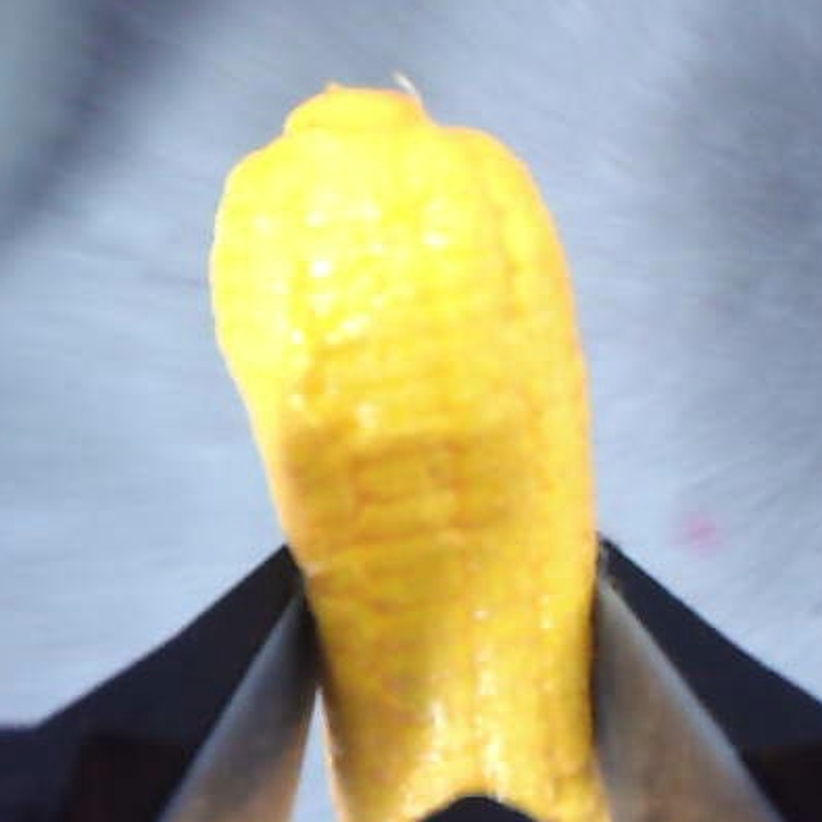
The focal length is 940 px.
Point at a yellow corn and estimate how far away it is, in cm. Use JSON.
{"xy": [395, 299], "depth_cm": 9.9}
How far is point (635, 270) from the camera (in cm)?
25.3
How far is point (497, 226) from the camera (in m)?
0.102
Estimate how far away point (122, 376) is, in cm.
27.2
